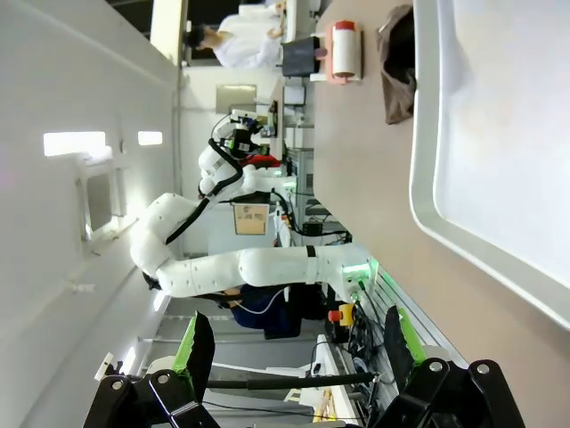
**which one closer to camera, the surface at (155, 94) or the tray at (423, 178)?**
That's the tray at (423, 178).

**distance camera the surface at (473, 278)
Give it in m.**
Maybe 0.290 m.

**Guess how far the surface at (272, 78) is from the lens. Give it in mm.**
Around 5516 mm.

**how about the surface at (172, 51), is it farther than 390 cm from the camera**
Yes.

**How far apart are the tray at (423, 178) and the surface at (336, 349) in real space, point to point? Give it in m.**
It comes to 0.873 m.

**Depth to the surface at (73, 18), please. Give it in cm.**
Roughly 189.9 cm from the viewpoint.

